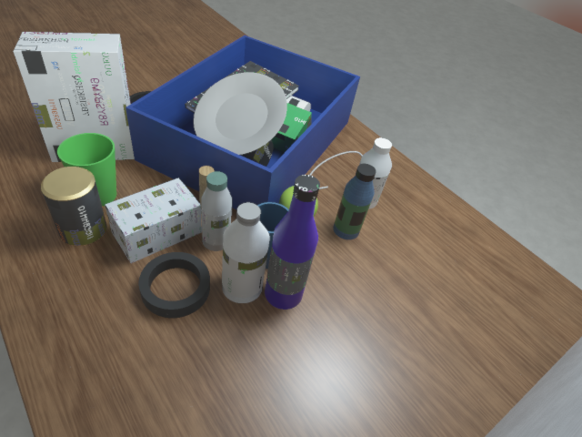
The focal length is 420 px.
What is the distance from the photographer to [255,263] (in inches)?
22.74

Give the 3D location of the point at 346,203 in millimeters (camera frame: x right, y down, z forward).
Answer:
(91, -25, 710)

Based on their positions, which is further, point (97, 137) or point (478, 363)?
point (97, 137)

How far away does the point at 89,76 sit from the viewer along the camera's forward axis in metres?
0.692

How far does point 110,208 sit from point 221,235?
175 mm

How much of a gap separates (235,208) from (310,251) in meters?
0.258

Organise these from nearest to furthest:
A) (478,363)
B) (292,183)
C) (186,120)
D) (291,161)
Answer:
(478,363) → (291,161) → (292,183) → (186,120)

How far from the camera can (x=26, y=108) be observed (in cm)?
89.8

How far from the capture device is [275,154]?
35.37 inches

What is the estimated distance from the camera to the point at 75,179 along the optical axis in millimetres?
620

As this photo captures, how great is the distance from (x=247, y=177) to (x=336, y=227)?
18.2 cm

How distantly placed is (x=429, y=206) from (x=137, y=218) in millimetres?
553

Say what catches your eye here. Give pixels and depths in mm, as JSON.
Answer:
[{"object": "can", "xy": [75, 205], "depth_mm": 608}, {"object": "box", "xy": [155, 218], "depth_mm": 645}, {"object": "bottle", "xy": [245, 255], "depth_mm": 558}]

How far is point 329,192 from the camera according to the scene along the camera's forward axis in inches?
33.16

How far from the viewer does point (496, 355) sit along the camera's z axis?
2.105 ft

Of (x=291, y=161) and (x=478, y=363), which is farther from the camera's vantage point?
(x=291, y=161)

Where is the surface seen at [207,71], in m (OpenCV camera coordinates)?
(-0.182, -0.320, 0.919)

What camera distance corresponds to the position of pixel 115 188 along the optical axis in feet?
2.419
